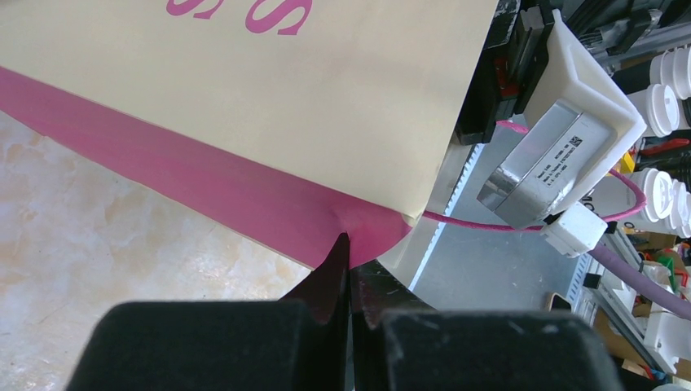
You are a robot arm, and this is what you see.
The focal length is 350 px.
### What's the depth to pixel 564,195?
About 4.8 inches.

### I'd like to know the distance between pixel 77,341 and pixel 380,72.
About 11.8 inches.

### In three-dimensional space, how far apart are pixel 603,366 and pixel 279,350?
About 1.1 inches.

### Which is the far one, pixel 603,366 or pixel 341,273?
Pixel 341,273.

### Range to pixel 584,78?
About 4.5 inches.

